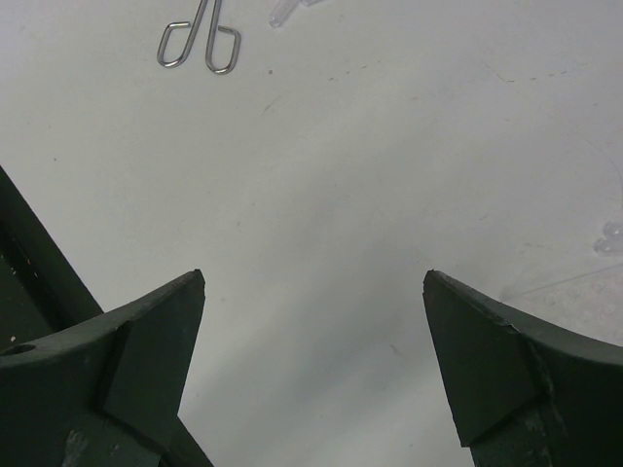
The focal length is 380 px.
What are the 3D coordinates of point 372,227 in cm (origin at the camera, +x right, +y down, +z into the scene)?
(4.6, -0.7, 31.4)

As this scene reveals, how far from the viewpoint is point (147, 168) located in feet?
1.122

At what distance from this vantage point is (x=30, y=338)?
31.8cm

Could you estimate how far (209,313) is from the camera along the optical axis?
1.022 ft

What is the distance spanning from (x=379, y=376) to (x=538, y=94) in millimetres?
273

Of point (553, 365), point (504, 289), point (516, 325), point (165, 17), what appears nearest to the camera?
point (553, 365)

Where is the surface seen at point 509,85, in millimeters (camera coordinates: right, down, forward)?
(169, -132, 329)

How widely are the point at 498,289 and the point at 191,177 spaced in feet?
0.897

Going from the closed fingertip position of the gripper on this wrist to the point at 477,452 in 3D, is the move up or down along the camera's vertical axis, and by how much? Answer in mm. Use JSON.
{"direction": "down", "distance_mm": 42}

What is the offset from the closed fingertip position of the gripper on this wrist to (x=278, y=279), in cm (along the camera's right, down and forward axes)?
(-2.9, 1.9, 16.3)

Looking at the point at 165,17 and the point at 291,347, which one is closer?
the point at 291,347

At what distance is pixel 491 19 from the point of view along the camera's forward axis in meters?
0.343

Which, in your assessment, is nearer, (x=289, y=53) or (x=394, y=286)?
(x=394, y=286)

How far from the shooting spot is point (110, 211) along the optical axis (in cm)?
33.7

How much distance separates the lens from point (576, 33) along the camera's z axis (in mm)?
334

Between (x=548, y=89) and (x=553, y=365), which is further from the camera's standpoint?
(x=548, y=89)

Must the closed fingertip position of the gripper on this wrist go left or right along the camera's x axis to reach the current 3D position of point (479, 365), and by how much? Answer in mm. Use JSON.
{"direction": "right", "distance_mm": 44}

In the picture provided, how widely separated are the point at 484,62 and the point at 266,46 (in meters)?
0.199

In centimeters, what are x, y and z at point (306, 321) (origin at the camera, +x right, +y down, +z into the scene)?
(-0.8, 6.8, 30.4)

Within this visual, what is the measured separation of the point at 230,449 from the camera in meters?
0.290

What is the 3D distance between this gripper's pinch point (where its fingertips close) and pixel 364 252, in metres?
0.166

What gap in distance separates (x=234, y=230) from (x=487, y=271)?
0.209 meters

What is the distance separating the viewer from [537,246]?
11.82 inches

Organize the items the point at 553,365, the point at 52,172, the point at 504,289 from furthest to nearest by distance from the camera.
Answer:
1. the point at 52,172
2. the point at 504,289
3. the point at 553,365

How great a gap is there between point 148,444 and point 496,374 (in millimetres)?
91

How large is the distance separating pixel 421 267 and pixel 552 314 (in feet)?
0.344

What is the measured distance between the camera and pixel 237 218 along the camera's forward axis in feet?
1.068
